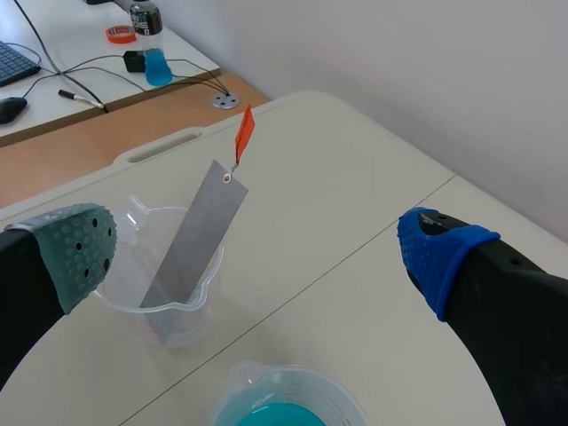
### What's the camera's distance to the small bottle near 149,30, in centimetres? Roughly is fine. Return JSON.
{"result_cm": 83}

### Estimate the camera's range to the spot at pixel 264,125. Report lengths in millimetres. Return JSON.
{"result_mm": 493}

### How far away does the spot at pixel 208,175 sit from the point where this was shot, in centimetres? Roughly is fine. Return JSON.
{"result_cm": 26}

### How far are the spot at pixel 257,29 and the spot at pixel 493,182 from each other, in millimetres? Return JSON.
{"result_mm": 632}

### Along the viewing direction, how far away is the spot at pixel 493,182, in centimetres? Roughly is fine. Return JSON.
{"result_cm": 56}

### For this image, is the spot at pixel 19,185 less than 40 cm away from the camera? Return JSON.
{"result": false}

